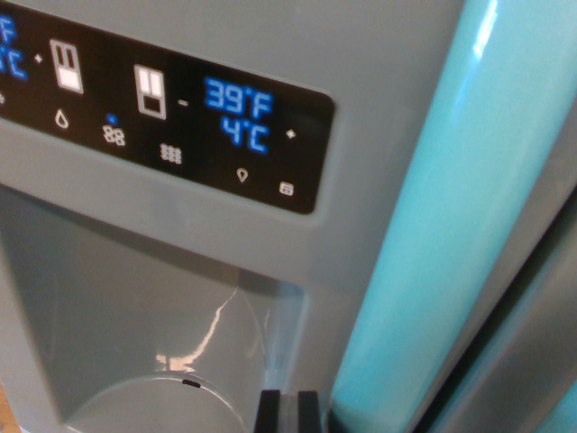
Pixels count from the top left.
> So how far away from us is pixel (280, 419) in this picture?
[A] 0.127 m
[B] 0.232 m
[A]
